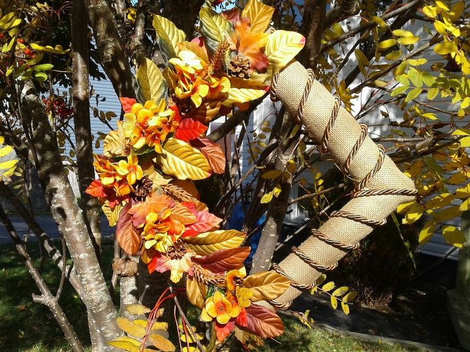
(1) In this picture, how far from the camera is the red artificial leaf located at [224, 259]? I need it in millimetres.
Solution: Roughly 940 mm.
